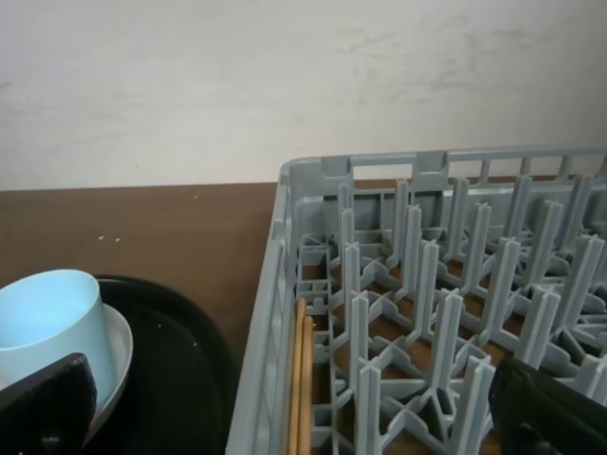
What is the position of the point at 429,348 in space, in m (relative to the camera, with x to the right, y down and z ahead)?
(0.095, 0.091, 0.314)

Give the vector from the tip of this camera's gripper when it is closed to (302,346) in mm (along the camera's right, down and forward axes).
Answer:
(4, 53, 206)

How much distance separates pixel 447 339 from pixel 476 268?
0.131 meters

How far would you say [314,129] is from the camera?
0.593 meters

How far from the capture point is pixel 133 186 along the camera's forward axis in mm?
659

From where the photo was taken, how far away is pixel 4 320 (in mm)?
258

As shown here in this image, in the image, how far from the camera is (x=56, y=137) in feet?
2.052

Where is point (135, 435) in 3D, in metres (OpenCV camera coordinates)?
(-0.112, 0.139, 0.268)

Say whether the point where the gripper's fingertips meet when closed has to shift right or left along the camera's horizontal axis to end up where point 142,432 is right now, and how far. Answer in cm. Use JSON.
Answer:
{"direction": "left", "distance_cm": 10.4}

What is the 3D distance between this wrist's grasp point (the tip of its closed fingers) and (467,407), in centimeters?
14.6

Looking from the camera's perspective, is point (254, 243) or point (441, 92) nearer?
point (254, 243)

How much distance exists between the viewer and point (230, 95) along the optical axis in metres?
0.576

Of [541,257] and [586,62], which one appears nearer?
[541,257]

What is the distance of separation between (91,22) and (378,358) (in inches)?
22.14

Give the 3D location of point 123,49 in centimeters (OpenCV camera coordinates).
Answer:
(-25.0, -24.6, 55.5)

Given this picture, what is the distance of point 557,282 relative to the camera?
1.219 ft

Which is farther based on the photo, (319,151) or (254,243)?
(319,151)

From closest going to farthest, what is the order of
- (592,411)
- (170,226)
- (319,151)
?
(592,411), (170,226), (319,151)

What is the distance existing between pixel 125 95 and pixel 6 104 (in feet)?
0.642

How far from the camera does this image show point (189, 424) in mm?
274

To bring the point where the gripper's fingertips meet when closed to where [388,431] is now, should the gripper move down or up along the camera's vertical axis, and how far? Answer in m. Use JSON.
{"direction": "down", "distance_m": 0.085}

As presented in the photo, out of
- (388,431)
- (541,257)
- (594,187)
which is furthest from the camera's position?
(594,187)

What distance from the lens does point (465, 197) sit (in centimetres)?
41.8

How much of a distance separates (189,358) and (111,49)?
17.95 inches

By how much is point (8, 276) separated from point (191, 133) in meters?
0.304

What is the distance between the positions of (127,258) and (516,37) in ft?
1.797

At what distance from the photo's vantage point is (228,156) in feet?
2.044
